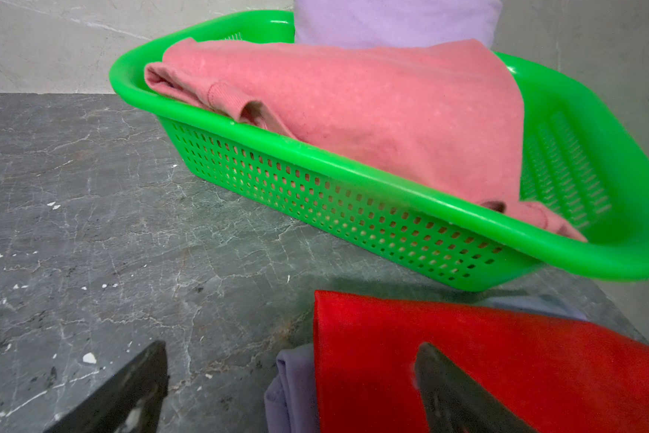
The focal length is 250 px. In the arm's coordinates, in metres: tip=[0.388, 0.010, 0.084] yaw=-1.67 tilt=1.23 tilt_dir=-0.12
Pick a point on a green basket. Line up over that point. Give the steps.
Green basket: pixel (587, 171)
Where the gripper would land: (285, 387)
Error right in the picture ≈ 0.199 m
Error up in the picture ≈ 0.103 m
Picture right, in the arm's axes = (cos(yaw), sin(yaw)) = (cos(-1.67), sin(-1.67)) = (-0.099, -0.995)
Picture up, in the arm's axes = (-sin(yaw), cos(yaw)) = (0.995, -0.099)
Move = error right × picture right + error up × picture up = 0.199 × (-0.099, -0.995) + 0.103 × (0.995, -0.099) = (0.083, -0.208) m
Goal = tip + move = (0.388, 0.010) + (0.083, -0.208) = (0.471, -0.198) m
Length of the move = √(0.083² + (-0.208)²) = 0.224 m
Lined up before the move (within 0.02 m)? 0.224 ≥ 0.02, so no
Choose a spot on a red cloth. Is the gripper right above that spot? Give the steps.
Red cloth: pixel (575, 378)
Where the gripper would land: (285, 387)
Error right in the picture ≈ 0.137 m
Error up in the picture ≈ -0.001 m
Picture right, in the arm's axes = (cos(yaw), sin(yaw)) = (cos(-1.67), sin(-1.67)) = (-0.099, -0.995)
Picture up, in the arm's axes = (-sin(yaw), cos(yaw)) = (0.995, -0.099)
Move = error right × picture right + error up × picture up = 0.137 × (-0.099, -0.995) + (-0.001) × (0.995, -0.099) = (-0.015, -0.136) m
Goal = tip + move = (0.388, 0.010) + (-0.015, -0.136) = (0.373, -0.126) m
Length of the move = √((-0.015)² + (-0.136)²) = 0.137 m
Lined up (within 0.02 m)? 0.137 ≥ 0.02, so no
